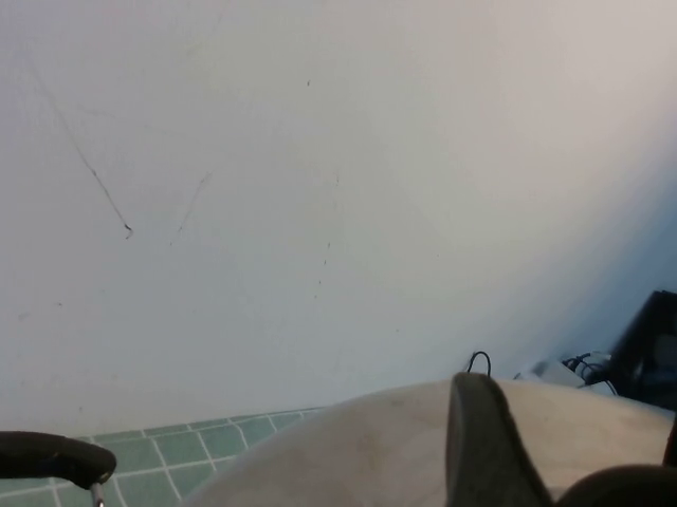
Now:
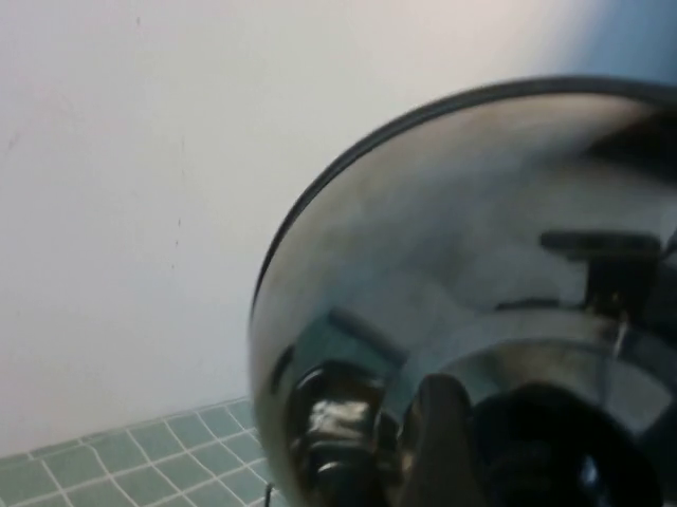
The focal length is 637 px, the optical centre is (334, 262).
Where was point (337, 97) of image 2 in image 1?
[482, 137]
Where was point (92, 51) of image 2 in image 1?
[270, 105]
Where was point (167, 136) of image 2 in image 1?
[325, 173]
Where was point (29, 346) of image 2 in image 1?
[200, 339]
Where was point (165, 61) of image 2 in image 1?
[328, 111]
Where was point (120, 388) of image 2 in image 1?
[268, 381]
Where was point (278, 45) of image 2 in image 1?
[429, 94]
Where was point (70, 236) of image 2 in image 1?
[239, 252]
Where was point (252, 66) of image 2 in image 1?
[403, 112]
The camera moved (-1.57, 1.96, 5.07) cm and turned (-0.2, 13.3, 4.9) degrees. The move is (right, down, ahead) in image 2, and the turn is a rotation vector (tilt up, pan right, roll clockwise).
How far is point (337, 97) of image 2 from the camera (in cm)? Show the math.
In image 1: (482, 137)
Lens distortion: small
Without the rotation = (482, 137) rotated by (0.2, -13.3, -4.9) degrees = (321, 132)
Shift in y = 132 - 97 = 35 px
Pixels from centre = 132 - 262 = -130 px
Depth = (focal length * move down - pixels from centre * move ahead) / shift = (637 * 1.96 - (-130) * 5.07) / 35 = (1248.52 - (-659.1)) / 35 = 1907.62 / 35 = 54.5 cm
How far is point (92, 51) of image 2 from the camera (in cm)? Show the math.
In image 1: (270, 105)
Lens distortion: small
Without the rotation = (270, 105) rotated by (0.2, -13.3, -4.9) degrees = (100, 107)
Shift in y = 107 - 51 = 56 px
Pixels from centre = 107 - 262 = -155 px
Depth = (focal length * move down - pixels from centre * move ahead) / shift = (637 * 1.96 - (-155) * 5.07) / 56 = (1248.52 - (-785.85)) / 56 = 2034.37 / 56 = 36.3 cm
